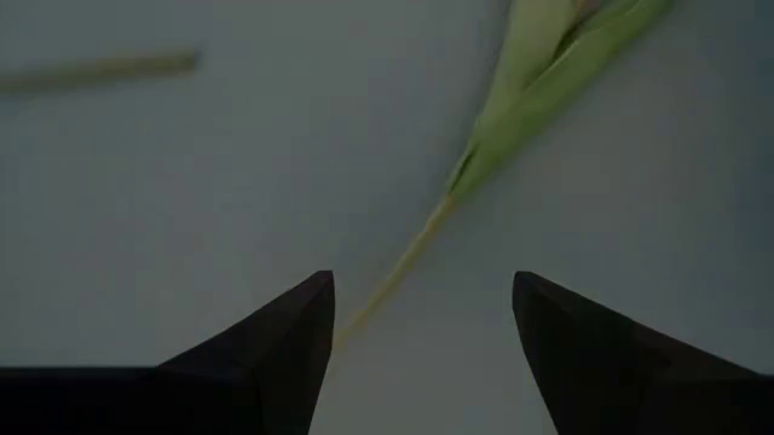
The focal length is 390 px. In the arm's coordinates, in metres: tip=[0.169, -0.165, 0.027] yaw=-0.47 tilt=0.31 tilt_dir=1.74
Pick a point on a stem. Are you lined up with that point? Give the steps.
Stem: pixel (388, 285)
Where the gripper would land: (438, 258)
Gap right in the image ≈ -0.019 m
Gap up in the image ≈ -0.012 m
Image right, in the arm's axes = (cos(yaw), sin(yaw)) = (cos(-0.47), sin(-0.47)) = (0.892, -0.453)
Image up, in the arm's axes = (-sin(yaw), cos(yaw)) = (0.453, 0.892)
Move = gap right × image right + gap up × image up = -0.019 × (0.892, -0.453) + (-0.012) × (0.453, 0.892) = (-0.022, -0.002) m
New position = tip + move = (0.169, -0.165) + (-0.022, -0.002) = (0.147, -0.167) m
Length of the move = √((-0.022)² + (-0.002)²) = 0.022 m
Lined up (within 0.02 m)? 0.022 ≥ 0.02, so no
